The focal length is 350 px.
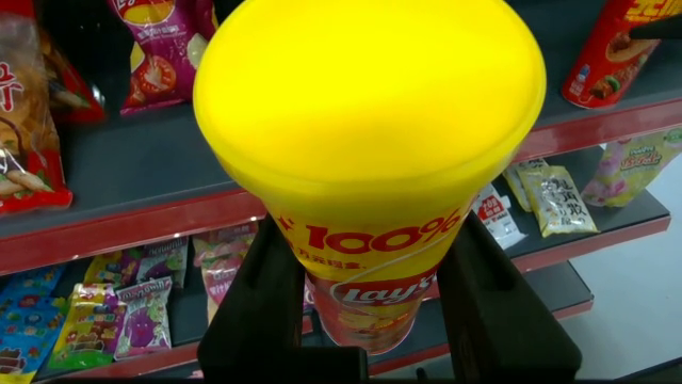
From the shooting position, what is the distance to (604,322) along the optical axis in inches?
51.06

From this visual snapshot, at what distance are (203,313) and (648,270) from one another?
5.456ft

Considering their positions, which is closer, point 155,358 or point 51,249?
point 51,249

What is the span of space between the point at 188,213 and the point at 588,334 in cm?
146.6

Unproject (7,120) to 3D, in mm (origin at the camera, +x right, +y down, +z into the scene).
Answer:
(-348, -80, 360)

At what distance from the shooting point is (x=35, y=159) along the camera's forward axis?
14.50 inches

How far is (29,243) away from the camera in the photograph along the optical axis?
363 mm

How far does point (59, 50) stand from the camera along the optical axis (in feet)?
1.471

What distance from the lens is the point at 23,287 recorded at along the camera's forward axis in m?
0.775

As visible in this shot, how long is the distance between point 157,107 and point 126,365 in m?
0.531

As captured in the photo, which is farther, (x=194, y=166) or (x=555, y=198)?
(x=555, y=198)

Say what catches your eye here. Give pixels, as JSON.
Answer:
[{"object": "yellow lid", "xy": [368, 159]}]

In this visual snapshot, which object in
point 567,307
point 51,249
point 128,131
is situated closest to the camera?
point 51,249

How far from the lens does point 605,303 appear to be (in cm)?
133.3

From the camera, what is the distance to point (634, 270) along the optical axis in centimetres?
140.8

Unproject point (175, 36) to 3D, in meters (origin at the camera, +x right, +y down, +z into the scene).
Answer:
(-0.204, -0.194, 0.421)

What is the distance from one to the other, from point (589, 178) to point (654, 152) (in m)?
0.137

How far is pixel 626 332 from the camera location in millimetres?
1280
